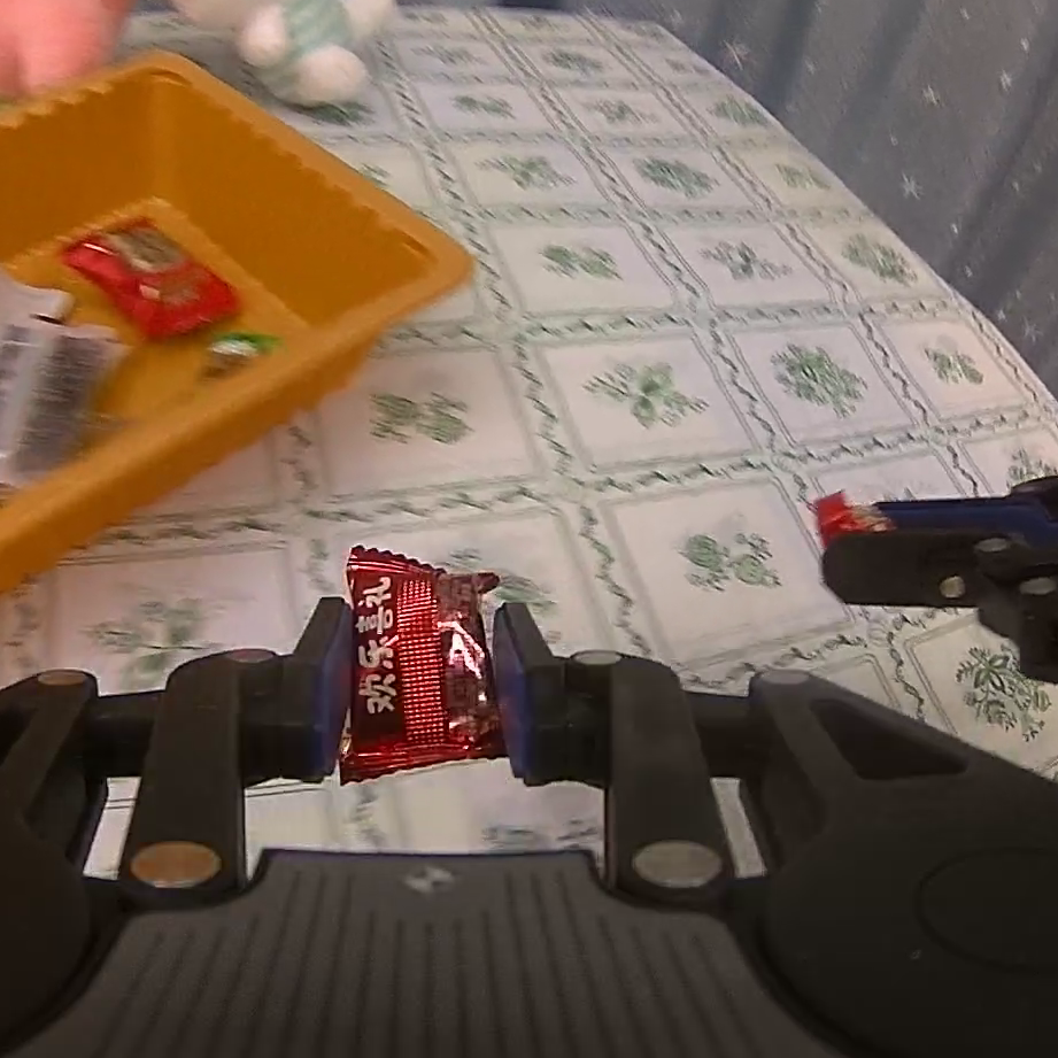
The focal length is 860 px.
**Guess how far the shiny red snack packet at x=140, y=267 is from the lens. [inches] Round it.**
13 inches.

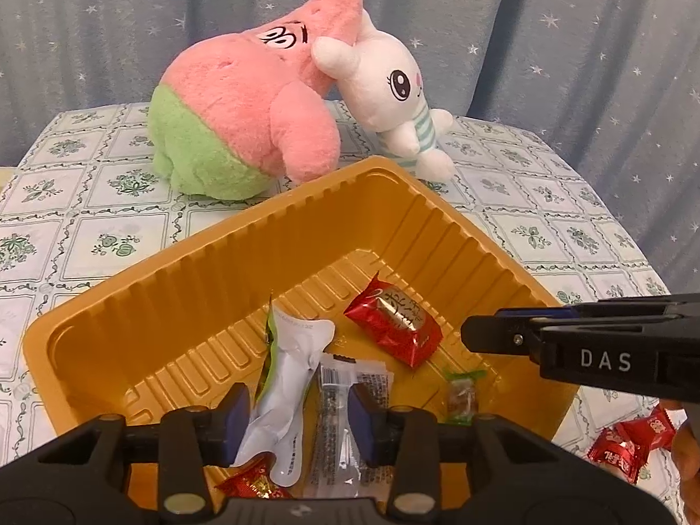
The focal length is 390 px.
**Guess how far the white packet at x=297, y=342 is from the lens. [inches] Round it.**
9 inches.

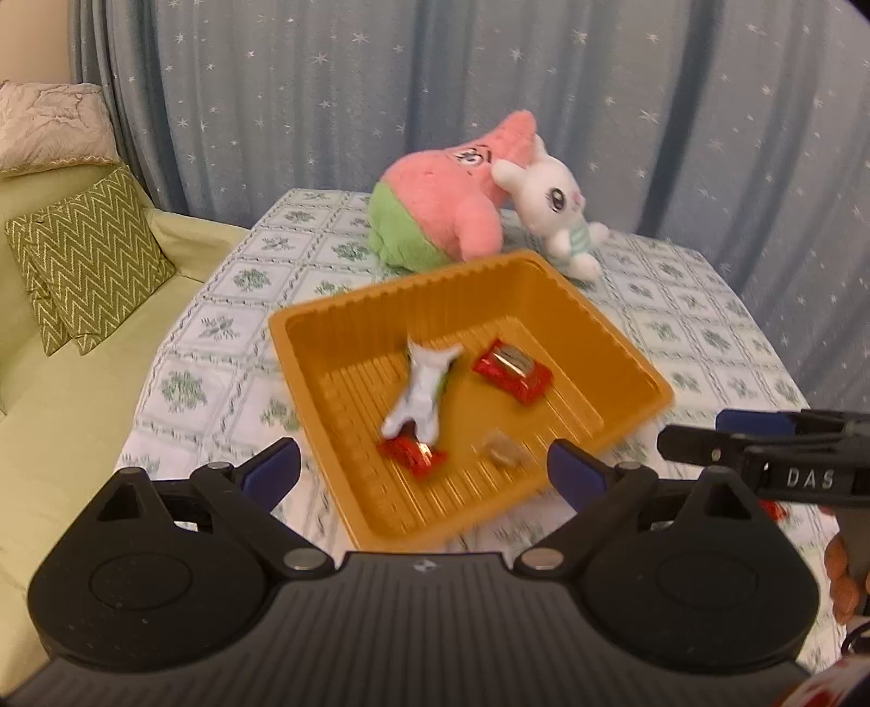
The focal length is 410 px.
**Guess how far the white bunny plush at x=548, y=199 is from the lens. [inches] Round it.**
17 inches.

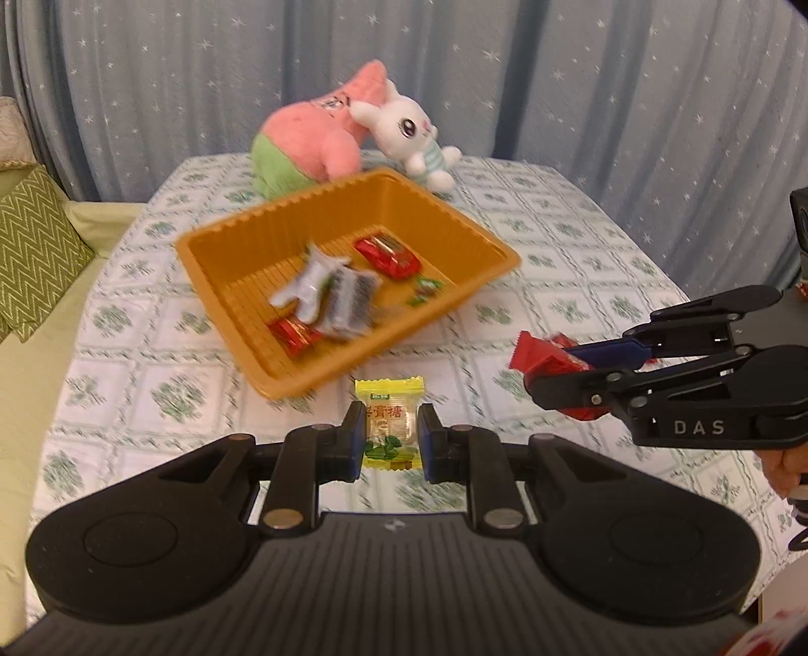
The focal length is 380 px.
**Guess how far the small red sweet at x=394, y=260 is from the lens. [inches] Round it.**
15 inches.

